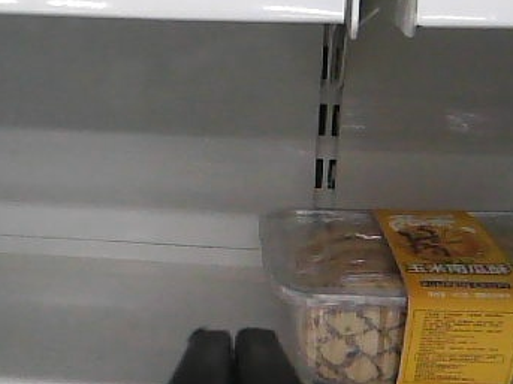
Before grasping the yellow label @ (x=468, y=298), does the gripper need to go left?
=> no
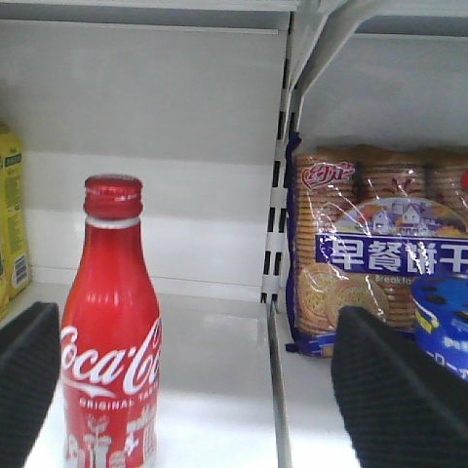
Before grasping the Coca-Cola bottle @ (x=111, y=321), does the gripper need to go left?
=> yes
